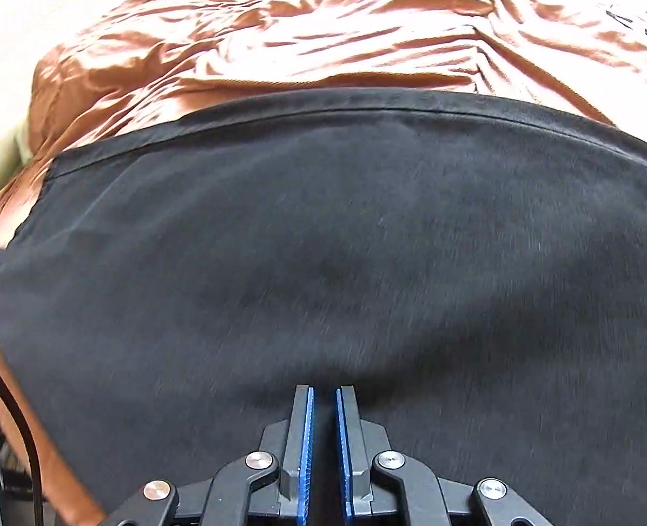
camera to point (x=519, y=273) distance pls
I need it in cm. Roughly 11.6 centimeters from the viewpoint.
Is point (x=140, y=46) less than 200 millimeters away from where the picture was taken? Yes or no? no
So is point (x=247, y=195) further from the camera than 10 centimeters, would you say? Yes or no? yes
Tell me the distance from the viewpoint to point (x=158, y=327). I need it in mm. Depth: 152 millimeters.
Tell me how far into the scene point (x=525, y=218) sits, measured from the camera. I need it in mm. Around 128 millimeters.
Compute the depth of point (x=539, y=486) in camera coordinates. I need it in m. 0.079 meters.
